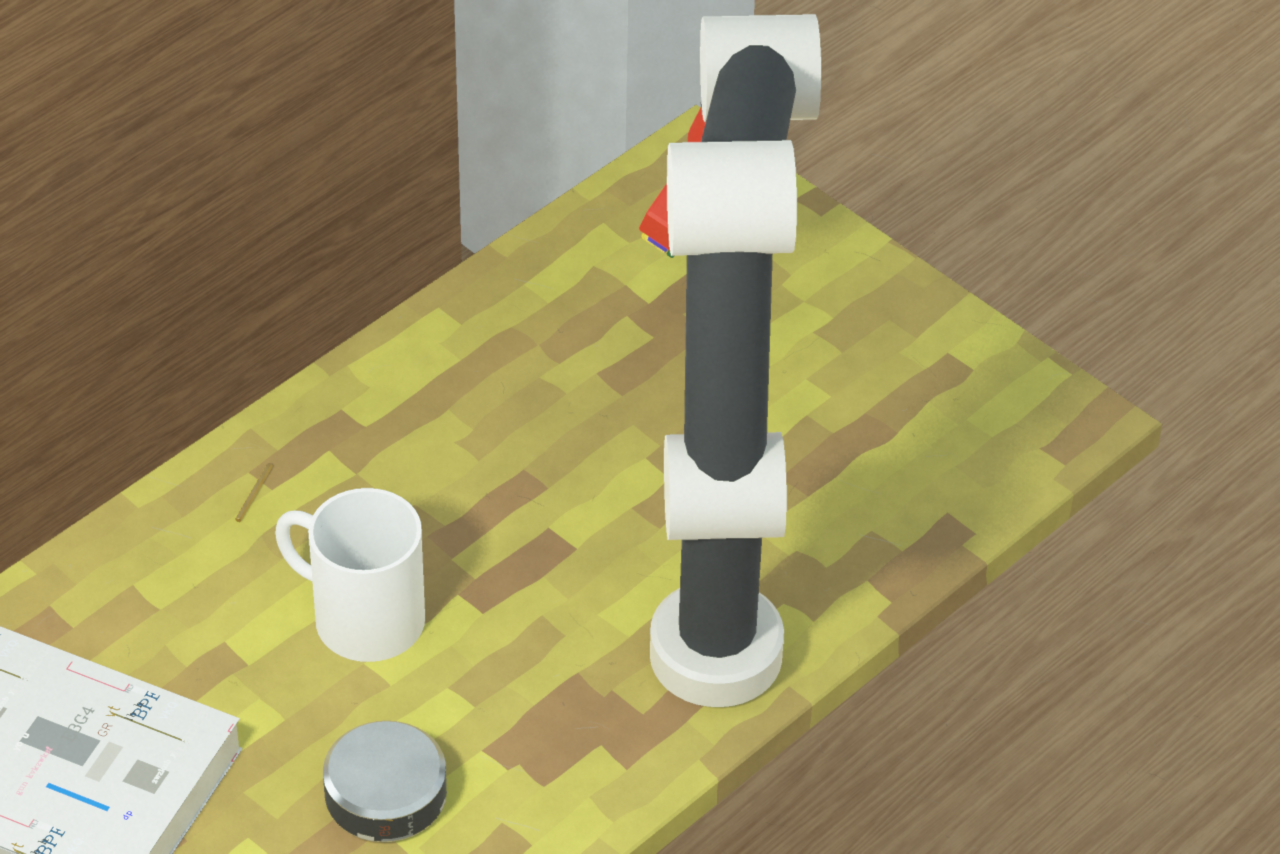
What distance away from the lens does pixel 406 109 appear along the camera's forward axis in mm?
3282

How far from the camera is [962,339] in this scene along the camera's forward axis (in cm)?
285.2

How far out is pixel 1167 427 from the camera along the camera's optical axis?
3.900 meters

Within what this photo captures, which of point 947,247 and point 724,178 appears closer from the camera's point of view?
point 724,178

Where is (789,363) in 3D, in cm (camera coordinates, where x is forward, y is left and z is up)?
(283.1, -11.6, 4.9)

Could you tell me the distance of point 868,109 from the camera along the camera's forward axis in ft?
13.876

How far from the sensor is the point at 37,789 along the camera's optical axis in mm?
2501

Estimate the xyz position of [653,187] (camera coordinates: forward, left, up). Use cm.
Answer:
(296.1, -1.1, 19.5)

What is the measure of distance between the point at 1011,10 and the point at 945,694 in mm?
1046

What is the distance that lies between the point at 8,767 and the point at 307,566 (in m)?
0.271

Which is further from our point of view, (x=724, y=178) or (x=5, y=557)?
(x=5, y=557)

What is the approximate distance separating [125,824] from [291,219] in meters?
0.890

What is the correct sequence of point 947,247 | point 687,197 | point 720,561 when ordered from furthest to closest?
point 947,247 → point 720,561 → point 687,197

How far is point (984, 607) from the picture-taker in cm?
372.7

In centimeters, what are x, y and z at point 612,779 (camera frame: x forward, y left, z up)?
(255.8, 1.9, -24.7)

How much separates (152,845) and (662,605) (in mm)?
408

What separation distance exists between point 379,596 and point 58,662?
23.2 cm

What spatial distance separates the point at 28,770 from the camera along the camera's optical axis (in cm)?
251.2

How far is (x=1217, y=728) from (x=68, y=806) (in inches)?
58.70

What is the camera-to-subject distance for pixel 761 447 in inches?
96.77

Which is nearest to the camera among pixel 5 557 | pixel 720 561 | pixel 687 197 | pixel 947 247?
pixel 687 197

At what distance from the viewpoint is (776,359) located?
2.834 metres
